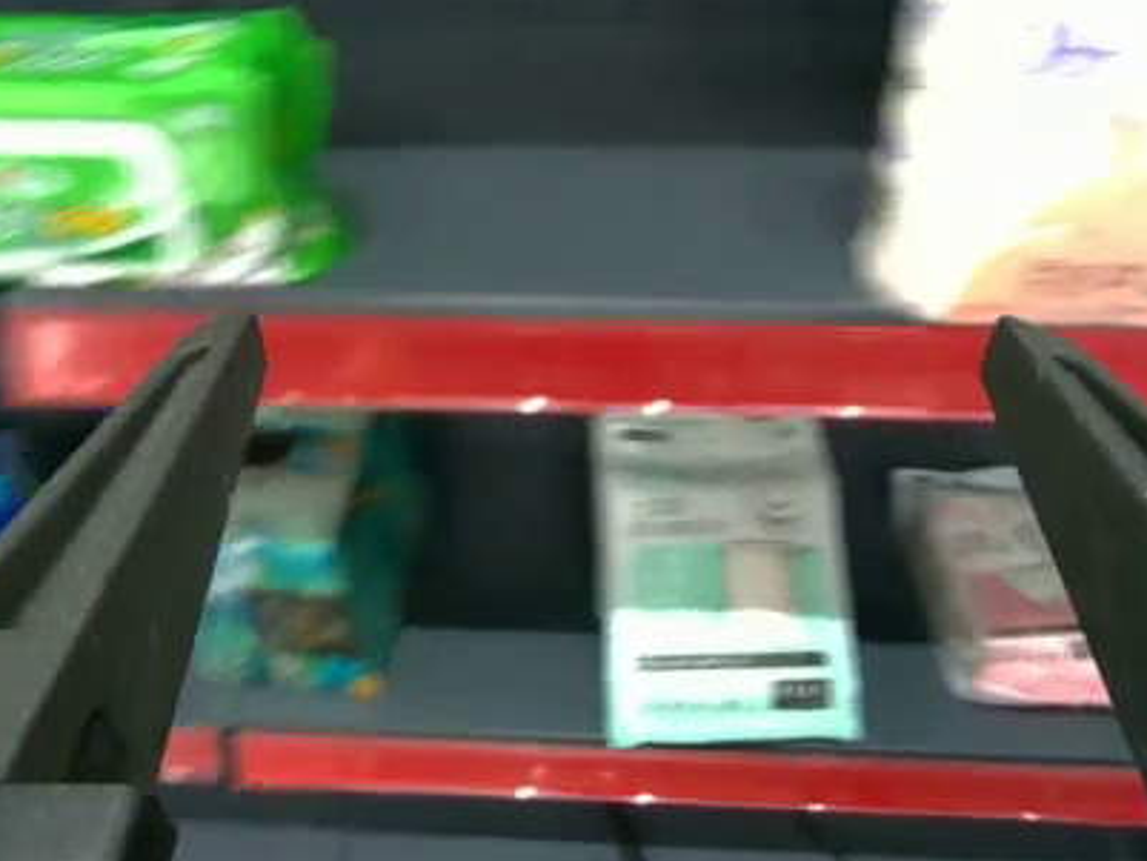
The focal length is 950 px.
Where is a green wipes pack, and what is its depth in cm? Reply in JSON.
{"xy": [41, 147], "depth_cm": 35.0}
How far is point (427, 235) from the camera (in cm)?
43.5
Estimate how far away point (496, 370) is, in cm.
40.1
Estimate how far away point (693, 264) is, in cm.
41.7
